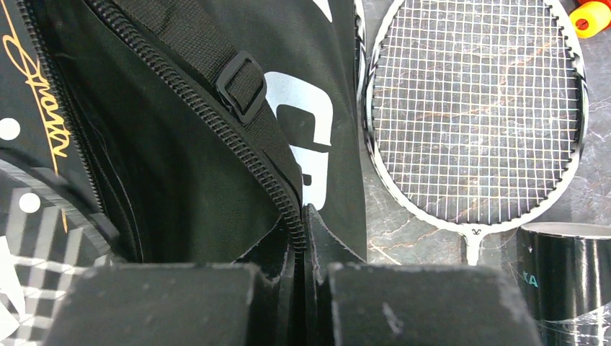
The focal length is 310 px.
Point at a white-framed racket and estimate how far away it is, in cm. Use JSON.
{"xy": [475, 108], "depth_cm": 28.0}
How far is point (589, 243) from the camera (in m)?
0.219
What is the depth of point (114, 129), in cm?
19.8
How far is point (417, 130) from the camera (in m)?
0.277
